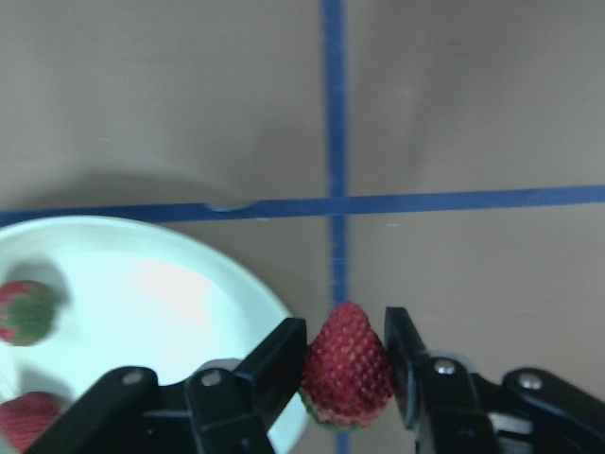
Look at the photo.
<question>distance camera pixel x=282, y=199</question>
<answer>21.8 centimeters.</answer>
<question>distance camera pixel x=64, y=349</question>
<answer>24.3 centimeters.</answer>
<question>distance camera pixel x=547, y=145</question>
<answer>21.6 centimeters.</answer>
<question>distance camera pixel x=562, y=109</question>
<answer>20.9 centimeters.</answer>
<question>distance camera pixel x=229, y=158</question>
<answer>20.7 centimeters.</answer>
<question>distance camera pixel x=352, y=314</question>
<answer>14.0 centimeters.</answer>
